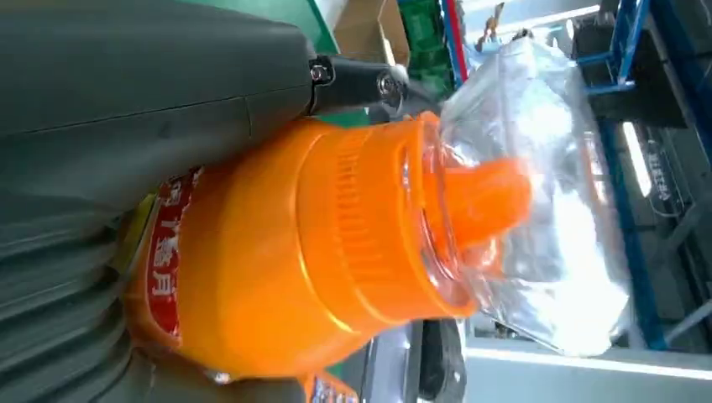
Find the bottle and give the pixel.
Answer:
(303, 253)

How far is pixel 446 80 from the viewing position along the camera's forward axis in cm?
301.0
